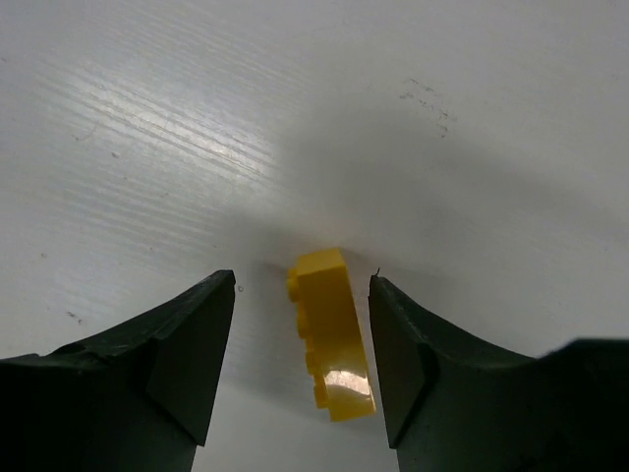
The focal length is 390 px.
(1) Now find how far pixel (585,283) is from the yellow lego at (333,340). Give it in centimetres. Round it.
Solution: Approx. 13 cm
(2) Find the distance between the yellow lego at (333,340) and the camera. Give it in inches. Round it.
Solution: Approx. 6 in
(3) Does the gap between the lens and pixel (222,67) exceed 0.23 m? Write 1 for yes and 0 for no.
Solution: 0
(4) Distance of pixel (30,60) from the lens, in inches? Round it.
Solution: Approx. 6 in
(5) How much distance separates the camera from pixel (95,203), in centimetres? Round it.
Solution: Approx. 17 cm
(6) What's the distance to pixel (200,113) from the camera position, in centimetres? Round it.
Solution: Approx. 16 cm
